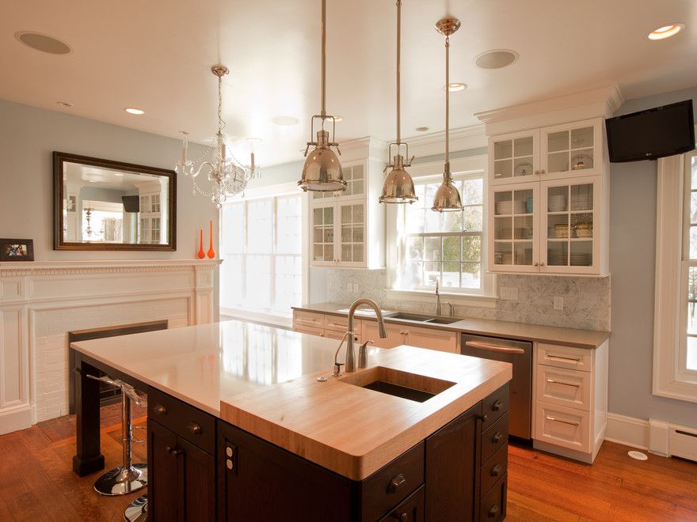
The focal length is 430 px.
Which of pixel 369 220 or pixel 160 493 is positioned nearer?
pixel 160 493

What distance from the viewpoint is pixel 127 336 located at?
9.58 ft

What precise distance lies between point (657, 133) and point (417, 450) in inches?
111

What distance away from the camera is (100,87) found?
3133 mm

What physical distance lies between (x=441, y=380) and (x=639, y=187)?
7.93 feet

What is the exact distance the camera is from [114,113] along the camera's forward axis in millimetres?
3749

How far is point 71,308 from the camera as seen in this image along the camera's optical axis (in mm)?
3859

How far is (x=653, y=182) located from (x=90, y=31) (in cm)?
375

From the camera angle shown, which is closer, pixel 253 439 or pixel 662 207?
pixel 253 439

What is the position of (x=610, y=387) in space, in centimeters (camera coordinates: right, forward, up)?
(205, 328, -100)

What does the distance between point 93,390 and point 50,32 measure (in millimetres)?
2123

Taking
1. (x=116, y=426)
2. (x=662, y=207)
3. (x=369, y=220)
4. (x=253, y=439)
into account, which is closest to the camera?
(x=253, y=439)

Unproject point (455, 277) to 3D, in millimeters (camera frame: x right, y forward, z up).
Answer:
(1073, 4221, -162)

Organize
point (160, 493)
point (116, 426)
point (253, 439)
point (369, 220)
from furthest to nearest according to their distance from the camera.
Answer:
1. point (369, 220)
2. point (116, 426)
3. point (160, 493)
4. point (253, 439)

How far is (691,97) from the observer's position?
291 centimetres

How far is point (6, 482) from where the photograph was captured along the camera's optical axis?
278 centimetres

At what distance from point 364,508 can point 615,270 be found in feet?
9.66

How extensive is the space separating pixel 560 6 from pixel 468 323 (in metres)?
2.41

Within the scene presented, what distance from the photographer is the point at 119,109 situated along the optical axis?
11.9 ft

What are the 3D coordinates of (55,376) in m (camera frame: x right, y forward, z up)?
(-2.56, 3.81, -1.02)

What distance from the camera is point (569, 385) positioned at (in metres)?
2.96

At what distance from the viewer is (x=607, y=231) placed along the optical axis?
3218 millimetres

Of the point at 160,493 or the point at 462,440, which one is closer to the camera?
the point at 462,440
